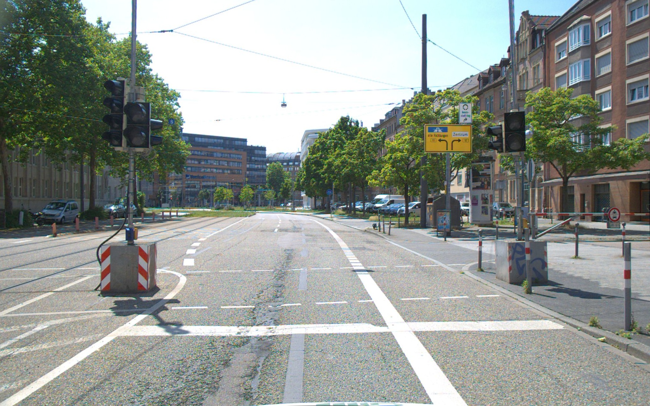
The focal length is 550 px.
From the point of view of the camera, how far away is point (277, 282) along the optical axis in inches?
422

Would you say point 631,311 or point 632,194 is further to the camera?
point 632,194

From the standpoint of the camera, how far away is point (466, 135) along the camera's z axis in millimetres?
25292

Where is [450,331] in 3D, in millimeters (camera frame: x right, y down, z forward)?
(1453, 1521, 6623)

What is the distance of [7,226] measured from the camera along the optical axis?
113ft

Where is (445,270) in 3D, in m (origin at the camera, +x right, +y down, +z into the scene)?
(2.62, 1.55, 12.52)

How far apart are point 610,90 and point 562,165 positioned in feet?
48.0

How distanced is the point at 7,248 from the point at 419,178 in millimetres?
23134

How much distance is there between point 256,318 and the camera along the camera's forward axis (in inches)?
291

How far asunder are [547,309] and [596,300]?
3.28ft

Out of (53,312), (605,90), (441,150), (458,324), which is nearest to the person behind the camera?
(458,324)

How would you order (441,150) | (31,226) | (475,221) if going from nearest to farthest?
(441,150)
(475,221)
(31,226)

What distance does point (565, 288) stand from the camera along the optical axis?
9.69 m

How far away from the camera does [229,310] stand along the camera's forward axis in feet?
26.2

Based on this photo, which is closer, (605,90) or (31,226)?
(31,226)

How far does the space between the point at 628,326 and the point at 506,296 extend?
8.81 feet

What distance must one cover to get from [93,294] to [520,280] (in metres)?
7.69

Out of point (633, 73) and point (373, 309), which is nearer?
point (373, 309)

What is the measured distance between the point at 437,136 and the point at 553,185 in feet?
95.5

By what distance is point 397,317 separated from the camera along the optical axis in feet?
24.2

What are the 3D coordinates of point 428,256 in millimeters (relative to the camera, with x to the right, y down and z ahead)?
(2793, 1558, 15566)

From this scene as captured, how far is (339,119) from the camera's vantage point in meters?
65.7

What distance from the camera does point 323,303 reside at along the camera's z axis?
8.40 meters
